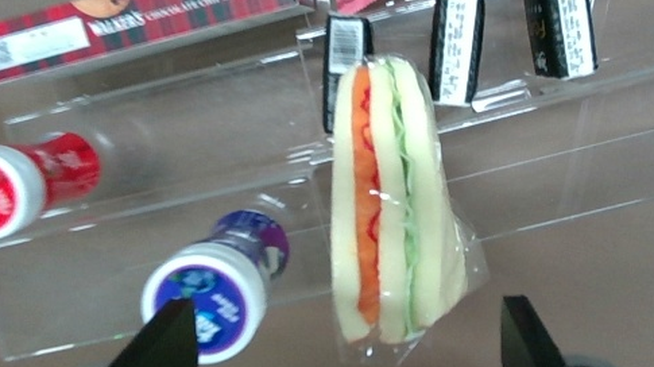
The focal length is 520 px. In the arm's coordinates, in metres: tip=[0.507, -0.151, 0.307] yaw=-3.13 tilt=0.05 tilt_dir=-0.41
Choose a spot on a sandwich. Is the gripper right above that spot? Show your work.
Sandwich: at (397, 247)
Spot straight below the gripper: (375, 217)
Error right in the picture ≈ 0.010 m
Error up in the picture ≈ -0.010 m
Picture right, in the arm's axes = (cos(yaw), sin(yaw)) = (cos(-3.13), sin(-3.13)) = (-1.000, -0.012)
Picture up, in the arm's axes = (-sin(yaw), cos(yaw)) = (0.012, -1.000)
Move = error right · picture right + error up · picture up = 0.010 · (-1.000, -0.012) + (-0.010) · (0.012, -1.000) = (-0.010, 0.010) m
Goal = tip + move = (0.507, -0.151) + (-0.010, 0.010) = (0.497, -0.141) m
Distance to move = √((-0.010)² + 0.010²) = 0.014 m
Lined up (within 0.02 m)? 0.014 < 0.02, so yes
